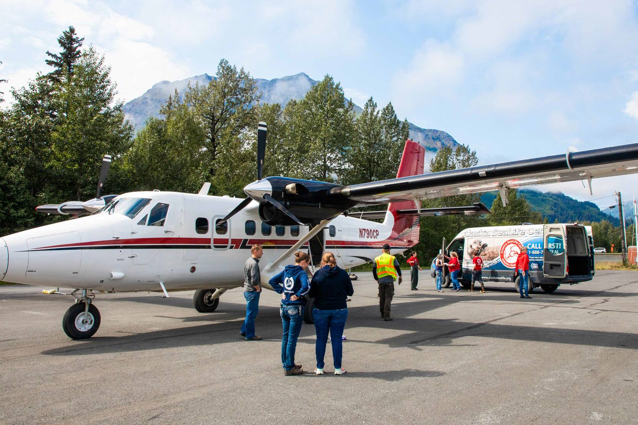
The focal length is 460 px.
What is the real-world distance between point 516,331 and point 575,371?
3.17m

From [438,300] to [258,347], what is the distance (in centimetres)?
922

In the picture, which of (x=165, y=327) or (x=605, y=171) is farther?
(x=165, y=327)

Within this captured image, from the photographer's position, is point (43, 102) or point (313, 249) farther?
point (43, 102)

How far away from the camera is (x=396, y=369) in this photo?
645 cm

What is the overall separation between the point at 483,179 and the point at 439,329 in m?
3.33

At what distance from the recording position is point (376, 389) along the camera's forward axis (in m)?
5.54

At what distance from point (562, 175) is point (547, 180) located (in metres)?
0.62

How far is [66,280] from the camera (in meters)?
8.37

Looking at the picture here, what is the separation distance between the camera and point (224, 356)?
7432 mm

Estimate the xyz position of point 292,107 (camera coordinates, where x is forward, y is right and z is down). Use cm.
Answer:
(4872, -273, -1123)

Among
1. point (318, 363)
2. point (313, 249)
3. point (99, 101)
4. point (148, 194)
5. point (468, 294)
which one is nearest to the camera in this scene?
point (318, 363)

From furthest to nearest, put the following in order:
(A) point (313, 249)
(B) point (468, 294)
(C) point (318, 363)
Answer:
(B) point (468, 294) → (A) point (313, 249) → (C) point (318, 363)

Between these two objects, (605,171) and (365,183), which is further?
(365,183)

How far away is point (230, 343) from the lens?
27.8 ft

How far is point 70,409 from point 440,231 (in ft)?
152

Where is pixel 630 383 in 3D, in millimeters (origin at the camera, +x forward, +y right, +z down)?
(5604, 3894, 2135)

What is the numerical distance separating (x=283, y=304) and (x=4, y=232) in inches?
1070

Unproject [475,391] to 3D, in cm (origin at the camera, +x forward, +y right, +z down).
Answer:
(538, 185, 210)

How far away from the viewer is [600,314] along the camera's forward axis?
11713 mm

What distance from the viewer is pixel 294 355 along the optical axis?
644 cm

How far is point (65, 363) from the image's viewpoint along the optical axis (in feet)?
23.0

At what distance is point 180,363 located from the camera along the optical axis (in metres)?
6.95
